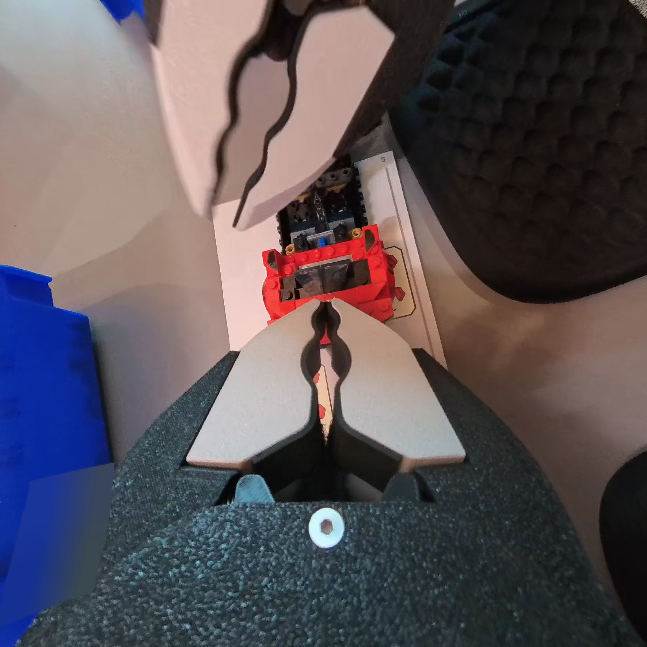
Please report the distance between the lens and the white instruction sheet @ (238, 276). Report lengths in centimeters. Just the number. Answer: 20.0
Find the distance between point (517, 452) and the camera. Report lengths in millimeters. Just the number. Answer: 64
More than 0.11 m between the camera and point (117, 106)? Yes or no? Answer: yes
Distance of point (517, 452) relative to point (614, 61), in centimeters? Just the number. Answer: 20.6
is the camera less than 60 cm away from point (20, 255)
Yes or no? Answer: yes
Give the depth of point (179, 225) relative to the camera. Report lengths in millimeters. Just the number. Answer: 218
